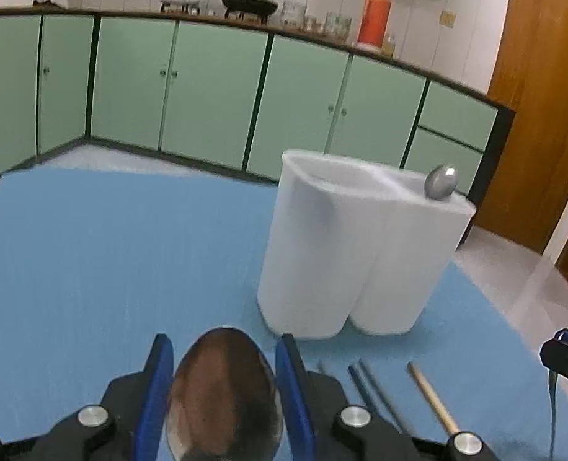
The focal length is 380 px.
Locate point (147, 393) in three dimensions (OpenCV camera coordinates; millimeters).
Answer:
(-34, 42, 86)

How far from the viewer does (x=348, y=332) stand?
0.988ft

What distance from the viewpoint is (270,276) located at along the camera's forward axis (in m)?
0.277

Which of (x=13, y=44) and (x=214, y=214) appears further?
(x=13, y=44)

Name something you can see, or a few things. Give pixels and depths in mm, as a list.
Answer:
- white two-compartment holder (351,263): 252 mm
- blue table cloth (72,282): 261 mm
- large metal spoon (222,411): 90 mm

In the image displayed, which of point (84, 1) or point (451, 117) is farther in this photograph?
point (84, 1)

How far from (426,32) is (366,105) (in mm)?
804

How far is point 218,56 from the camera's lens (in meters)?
1.662

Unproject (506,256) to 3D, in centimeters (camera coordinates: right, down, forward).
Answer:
(138.9, 13.3, 207.5)

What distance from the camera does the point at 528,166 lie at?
2136mm

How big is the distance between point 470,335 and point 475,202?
1.635 meters

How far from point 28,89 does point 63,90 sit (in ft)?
0.903

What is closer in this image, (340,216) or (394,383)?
(340,216)

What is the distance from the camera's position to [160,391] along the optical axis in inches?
3.78

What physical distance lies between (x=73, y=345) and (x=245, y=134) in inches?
66.84

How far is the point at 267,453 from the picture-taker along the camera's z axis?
0.090 metres

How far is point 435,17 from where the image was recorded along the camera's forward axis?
1870 mm

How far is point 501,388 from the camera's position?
280 millimetres
